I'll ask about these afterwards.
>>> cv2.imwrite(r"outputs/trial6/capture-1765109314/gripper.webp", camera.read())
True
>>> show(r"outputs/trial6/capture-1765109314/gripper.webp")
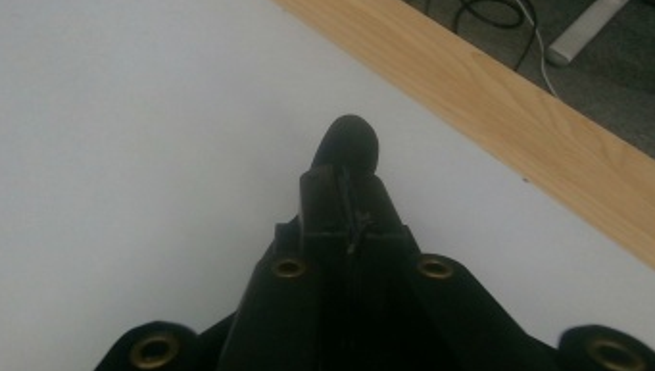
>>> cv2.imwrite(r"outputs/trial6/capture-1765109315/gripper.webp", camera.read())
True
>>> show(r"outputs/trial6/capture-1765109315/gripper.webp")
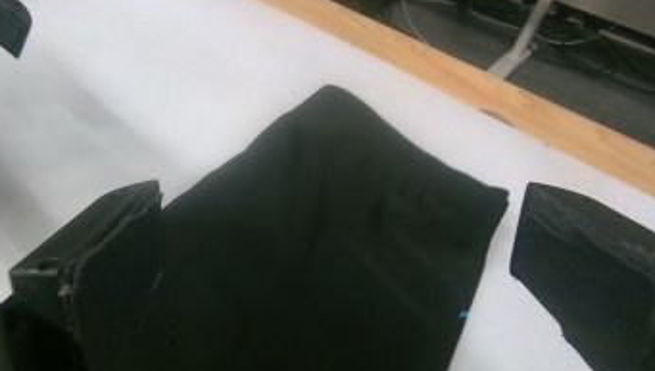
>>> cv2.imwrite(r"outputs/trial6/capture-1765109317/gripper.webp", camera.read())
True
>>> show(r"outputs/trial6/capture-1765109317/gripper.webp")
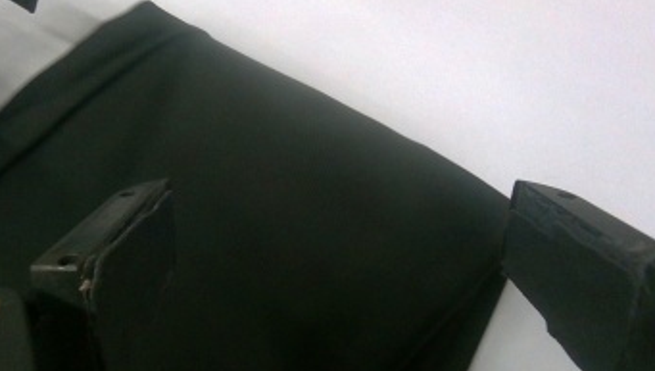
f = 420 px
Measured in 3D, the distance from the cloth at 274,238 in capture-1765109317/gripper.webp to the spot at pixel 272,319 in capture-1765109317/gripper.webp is 3.1cm.
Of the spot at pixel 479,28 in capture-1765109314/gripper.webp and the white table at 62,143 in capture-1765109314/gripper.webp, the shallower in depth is the white table at 62,143 in capture-1765109314/gripper.webp.
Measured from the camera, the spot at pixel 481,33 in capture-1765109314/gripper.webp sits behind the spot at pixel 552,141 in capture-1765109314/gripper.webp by 94.0cm.
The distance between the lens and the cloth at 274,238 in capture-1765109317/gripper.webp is 15.6cm.
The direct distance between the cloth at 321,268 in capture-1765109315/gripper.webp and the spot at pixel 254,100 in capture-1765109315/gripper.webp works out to 16.7cm.
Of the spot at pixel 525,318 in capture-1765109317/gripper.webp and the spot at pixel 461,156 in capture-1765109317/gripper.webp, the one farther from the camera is the spot at pixel 461,156 in capture-1765109317/gripper.webp.
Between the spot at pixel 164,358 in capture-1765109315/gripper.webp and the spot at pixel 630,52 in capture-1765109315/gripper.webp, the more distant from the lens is the spot at pixel 630,52 in capture-1765109315/gripper.webp.
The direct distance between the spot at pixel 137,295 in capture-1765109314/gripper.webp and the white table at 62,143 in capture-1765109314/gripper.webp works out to 10.2cm.
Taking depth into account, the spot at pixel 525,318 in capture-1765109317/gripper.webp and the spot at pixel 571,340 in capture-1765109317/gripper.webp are 6.6cm apart.
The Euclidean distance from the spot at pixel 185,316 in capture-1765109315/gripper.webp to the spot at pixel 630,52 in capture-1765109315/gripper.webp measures 216.3cm.
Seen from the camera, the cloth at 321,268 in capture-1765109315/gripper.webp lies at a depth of 24.8cm.
